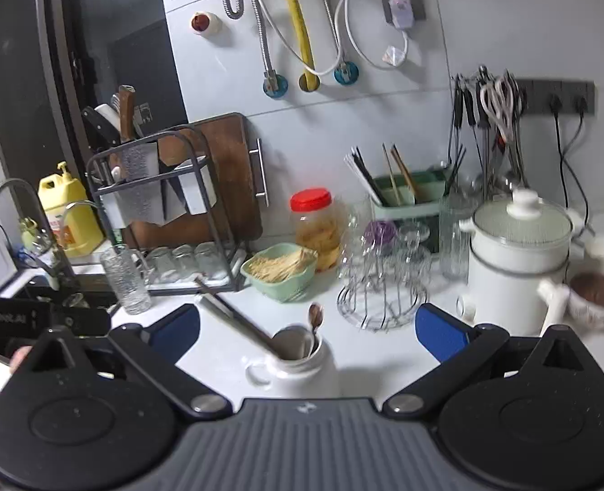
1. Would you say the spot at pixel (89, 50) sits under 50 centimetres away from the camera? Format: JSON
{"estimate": false}
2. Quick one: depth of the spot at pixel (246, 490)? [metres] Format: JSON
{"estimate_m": 0.038}
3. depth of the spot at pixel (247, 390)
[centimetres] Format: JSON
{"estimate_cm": 48.1}
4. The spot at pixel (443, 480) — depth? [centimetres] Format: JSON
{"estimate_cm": 3.8}
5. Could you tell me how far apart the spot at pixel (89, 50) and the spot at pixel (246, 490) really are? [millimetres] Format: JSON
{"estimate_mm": 1220}
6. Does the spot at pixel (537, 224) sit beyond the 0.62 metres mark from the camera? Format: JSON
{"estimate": false}
